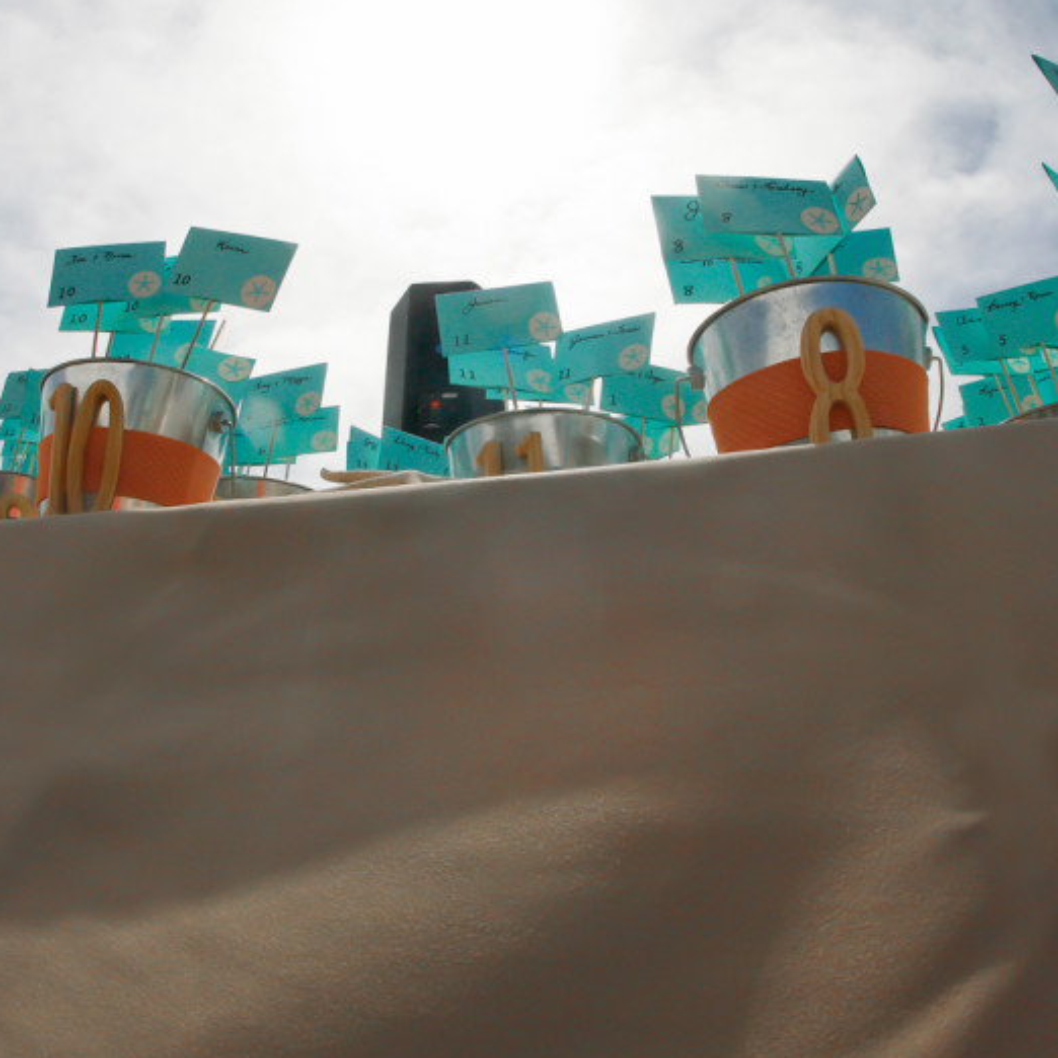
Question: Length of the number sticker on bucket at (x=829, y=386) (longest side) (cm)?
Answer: 7.9

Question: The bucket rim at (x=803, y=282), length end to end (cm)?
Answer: 14.7

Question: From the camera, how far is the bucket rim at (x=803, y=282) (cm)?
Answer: 70.9

